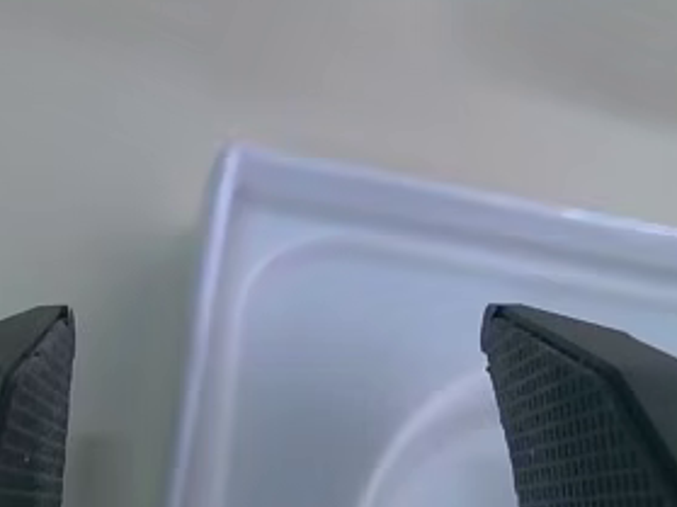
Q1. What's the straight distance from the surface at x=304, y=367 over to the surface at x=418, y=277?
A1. Roughly 2.3cm

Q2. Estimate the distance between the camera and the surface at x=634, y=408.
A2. Roughly 7.5cm

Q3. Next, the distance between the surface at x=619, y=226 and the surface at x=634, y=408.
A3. Roughly 7.8cm

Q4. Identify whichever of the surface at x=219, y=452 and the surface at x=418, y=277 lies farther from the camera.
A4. The surface at x=418, y=277

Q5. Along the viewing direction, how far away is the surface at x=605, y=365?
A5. Roughly 8.0cm

